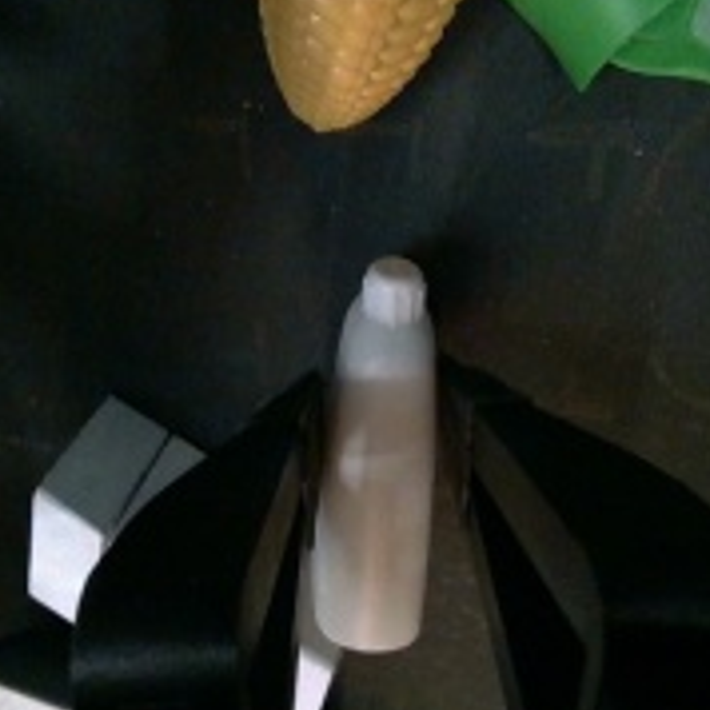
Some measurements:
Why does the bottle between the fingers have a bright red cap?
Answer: Its cap is white, not red.
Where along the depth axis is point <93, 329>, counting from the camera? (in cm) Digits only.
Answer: 20
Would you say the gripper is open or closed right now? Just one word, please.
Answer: Open
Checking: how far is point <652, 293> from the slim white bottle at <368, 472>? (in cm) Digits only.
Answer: 7
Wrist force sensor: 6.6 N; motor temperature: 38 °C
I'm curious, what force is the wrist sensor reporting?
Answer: The wrist force sensor is reporting 6.6 N.
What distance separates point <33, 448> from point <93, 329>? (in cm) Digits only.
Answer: 6
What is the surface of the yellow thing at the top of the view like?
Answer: It is bumpy, with rows of kernels like an ear of corn.
